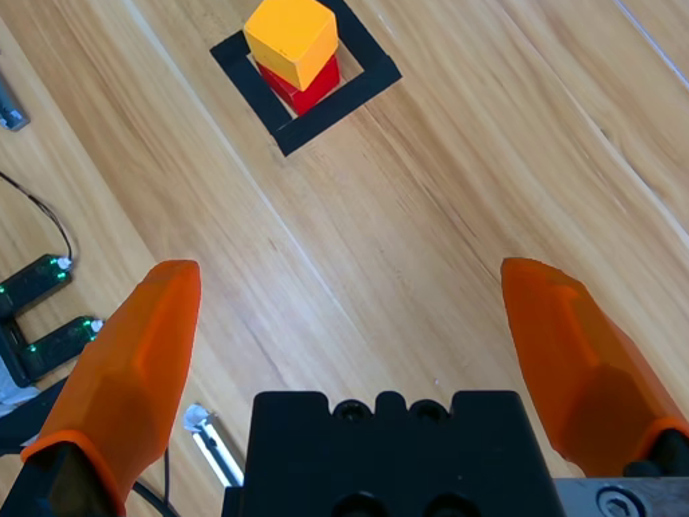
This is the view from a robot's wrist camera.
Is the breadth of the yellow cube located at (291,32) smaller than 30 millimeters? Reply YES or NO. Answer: NO
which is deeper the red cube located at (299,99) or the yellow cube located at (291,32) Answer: The more distant is the red cube.
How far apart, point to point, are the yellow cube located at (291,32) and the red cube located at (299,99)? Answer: Best guess: 2.4 inches.
